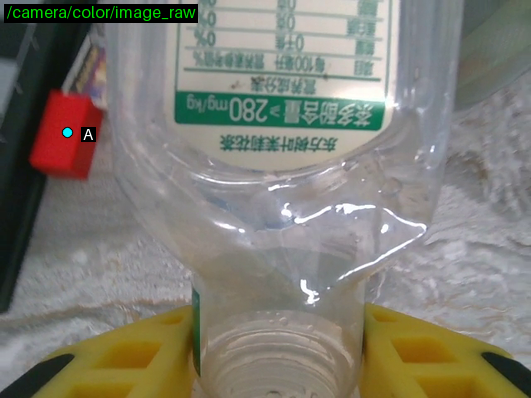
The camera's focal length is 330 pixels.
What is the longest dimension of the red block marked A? ~0.066 meters
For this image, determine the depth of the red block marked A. ~0.240 meters
